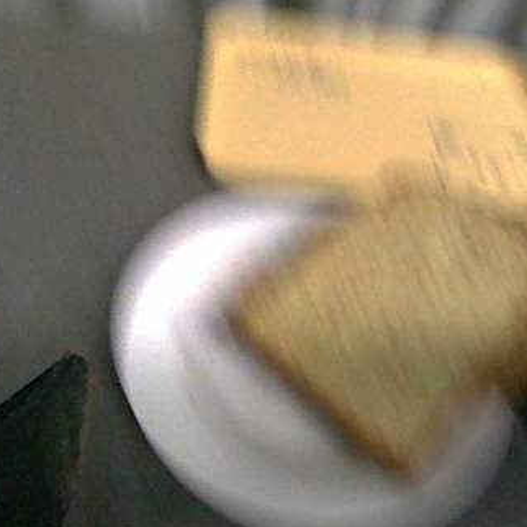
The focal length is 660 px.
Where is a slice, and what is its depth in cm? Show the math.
Location: (424, 301)
Endpoints: (345, 223), (475, 387)
Size in the image = √((475 − 345)² + (387 − 223)²) = 209 px
Actual size ≈ 10.6 cm
Depth = focal length × actual size / size in the image = 660 × 10.6 / 209 = 33.5 cm
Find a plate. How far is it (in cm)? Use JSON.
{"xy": [252, 449], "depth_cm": 31.5}
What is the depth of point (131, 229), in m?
0.41
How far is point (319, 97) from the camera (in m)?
0.56
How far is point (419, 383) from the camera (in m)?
0.30
